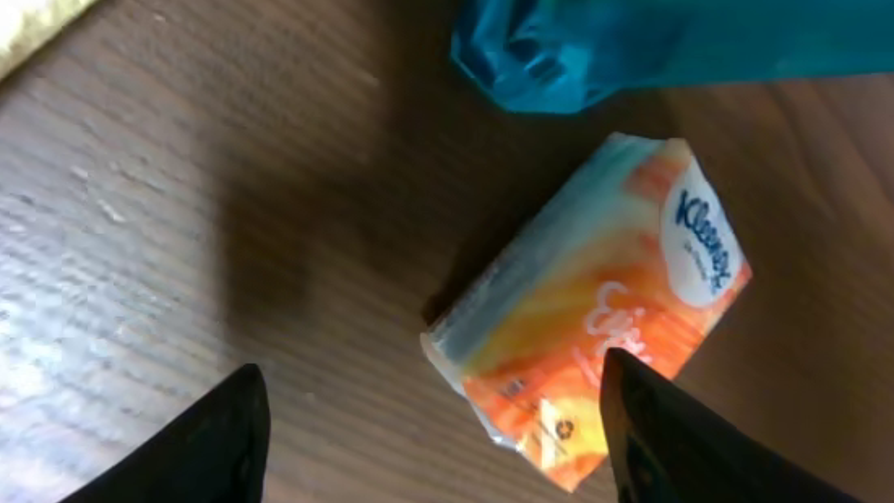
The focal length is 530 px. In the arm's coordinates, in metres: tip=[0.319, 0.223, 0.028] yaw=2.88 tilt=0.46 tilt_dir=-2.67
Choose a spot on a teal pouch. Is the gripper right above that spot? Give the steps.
Teal pouch: at (687, 4)
Going straight down, the gripper lands at: (365, 333)
Gap right in the image ≈ 0.024 m
Gap up in the image ≈ 0.064 m
Image right, in the arm's axes = (cos(yaw), sin(yaw)) = (cos(2.88), sin(2.88)) = (-0.966, 0.259)
Image up, in the arm's axes = (-sin(yaw), cos(yaw)) = (-0.259, -0.966)
Move = gap right × image right + gap up × image up = 0.024 × (-0.966, 0.259) + 0.064 × (-0.259, -0.966) = (-0.040, -0.056) m
Target = tip + move = (0.319, 0.223) + (-0.040, -0.056) = (0.279, 0.167) m
Distance to move = √((-0.040)² + (-0.056)²) = 0.069 m
Lined up (within 0.02 m)? 0.069 ≥ 0.02, so no
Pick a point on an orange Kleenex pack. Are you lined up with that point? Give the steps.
Orange Kleenex pack: at (602, 328)
Going straight down, the gripper lands at: (365, 333)
Gap right in the image ≈ 0.047 m
Gap up in the image ≈ 0.005 m
Image right, in the arm's axes = (cos(yaw), sin(yaw)) = (cos(2.88), sin(2.88)) = (-0.966, 0.259)
Image up, in the arm's axes = (-sin(yaw), cos(yaw)) = (-0.259, -0.966)
Move = gap right × image right + gap up × image up = 0.047 × (-0.966, 0.259) + 0.005 × (-0.259, -0.966) = (-0.047, 0.007) m
Target = tip + move = (0.319, 0.223) + (-0.047, 0.007) = (0.272, 0.230) m
Distance to move = √((-0.047)² + 0.007²) = 0.048 m
Lined up (within 0.02 m)? 0.048 ≥ 0.02, so no
